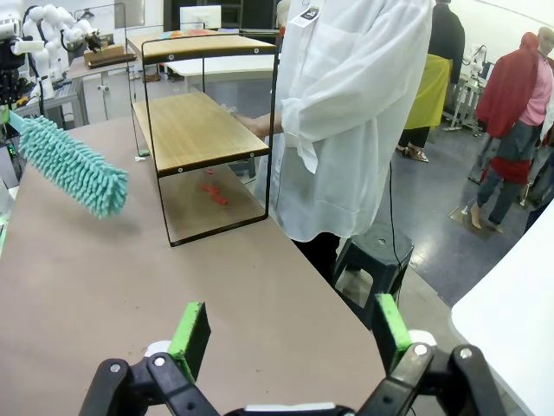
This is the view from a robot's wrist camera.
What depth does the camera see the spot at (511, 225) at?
approx. 84.8 in
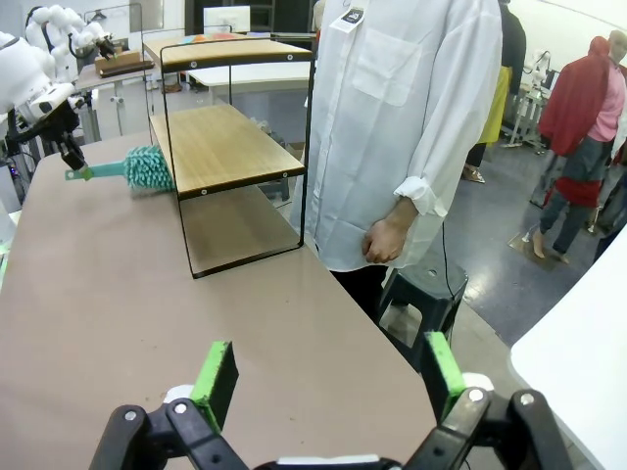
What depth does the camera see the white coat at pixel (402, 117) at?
approx. 25.4 in
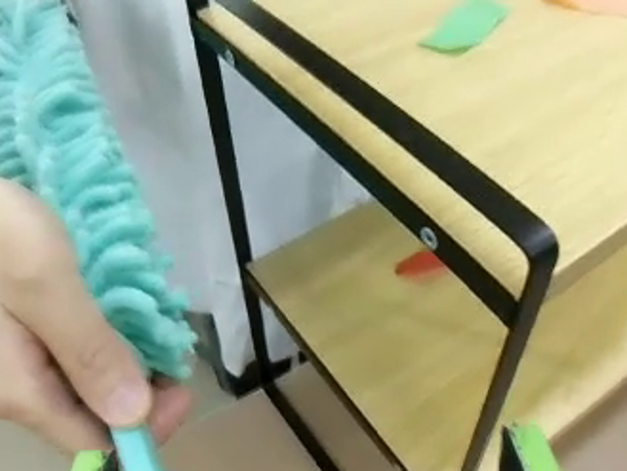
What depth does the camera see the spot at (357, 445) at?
approx. 20.4 in
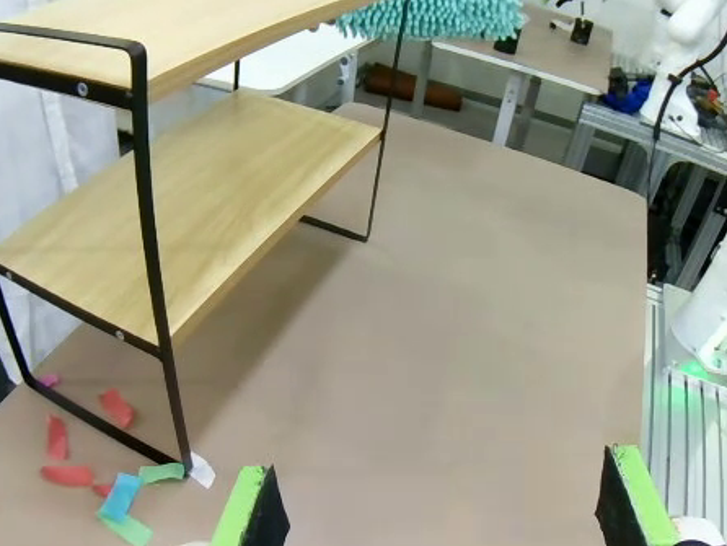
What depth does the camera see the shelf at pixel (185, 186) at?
approx. 21.3 in
